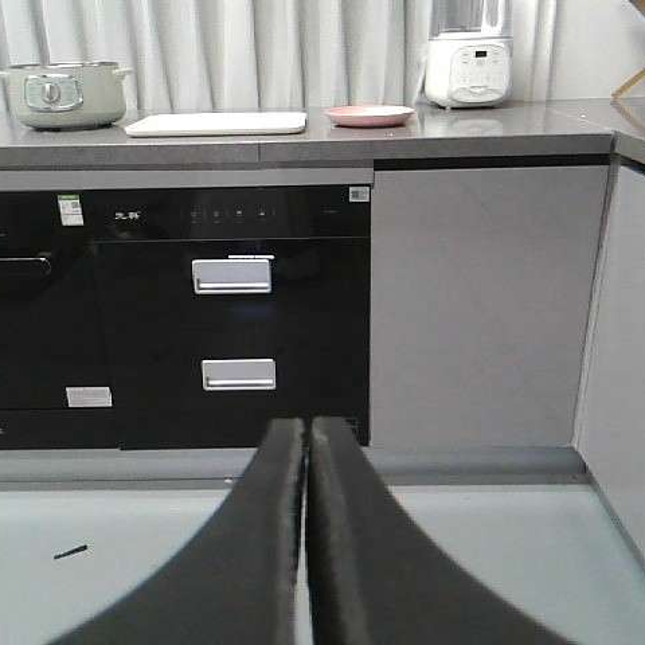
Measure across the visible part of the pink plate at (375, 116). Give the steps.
Physical size ~ 17.5 cm
Edges: (328, 116), (410, 116)
Size in the image = 410 - 328 = 82 px
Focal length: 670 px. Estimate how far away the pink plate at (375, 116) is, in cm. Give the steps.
Depth = focal length * physical size / size in the image = 670 * 17.5 / 82 = 143.0 cm
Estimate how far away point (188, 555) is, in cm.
7.5
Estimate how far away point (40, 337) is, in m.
1.464
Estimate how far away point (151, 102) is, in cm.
187.9
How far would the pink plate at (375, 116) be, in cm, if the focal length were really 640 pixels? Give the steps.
Depth = focal length * physical size / size in the image = 640 * 17.5 / 82 = 136.6 cm
